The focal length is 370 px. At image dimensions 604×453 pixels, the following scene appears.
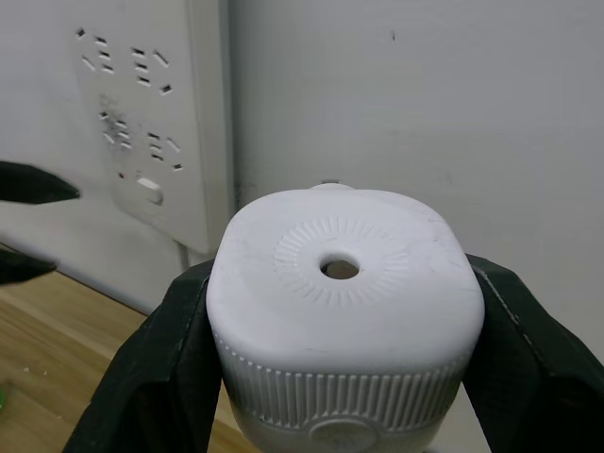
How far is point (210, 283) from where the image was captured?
7.4cm

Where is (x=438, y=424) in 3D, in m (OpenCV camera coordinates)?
(0.027, 0.040, 0.074)

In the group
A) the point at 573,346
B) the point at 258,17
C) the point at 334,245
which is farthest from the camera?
the point at 258,17

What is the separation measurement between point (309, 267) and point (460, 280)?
30mm

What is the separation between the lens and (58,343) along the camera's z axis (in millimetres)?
357

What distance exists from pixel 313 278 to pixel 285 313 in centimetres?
1.0

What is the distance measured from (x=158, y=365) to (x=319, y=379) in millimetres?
26

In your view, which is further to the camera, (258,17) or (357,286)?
(258,17)

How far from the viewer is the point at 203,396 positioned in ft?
0.226

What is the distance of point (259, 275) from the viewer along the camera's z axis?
0.237 feet

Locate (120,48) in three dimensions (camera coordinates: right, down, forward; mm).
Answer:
(-86, -85, 173)

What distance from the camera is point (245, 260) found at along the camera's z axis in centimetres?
7.6

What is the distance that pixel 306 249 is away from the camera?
8.0cm

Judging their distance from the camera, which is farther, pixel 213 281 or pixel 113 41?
pixel 113 41

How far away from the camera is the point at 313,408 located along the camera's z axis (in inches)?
2.56

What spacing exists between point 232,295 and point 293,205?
0.110 feet

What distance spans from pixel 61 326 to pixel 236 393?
0.386m

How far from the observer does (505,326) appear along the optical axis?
0.218 feet

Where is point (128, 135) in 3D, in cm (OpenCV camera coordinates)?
(-9.5, -5.0, 20.1)

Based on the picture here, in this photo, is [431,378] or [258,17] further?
[258,17]

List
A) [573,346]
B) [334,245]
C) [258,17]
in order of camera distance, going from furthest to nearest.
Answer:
[258,17], [334,245], [573,346]

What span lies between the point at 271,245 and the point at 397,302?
29 mm

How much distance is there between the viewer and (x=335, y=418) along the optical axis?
66 mm
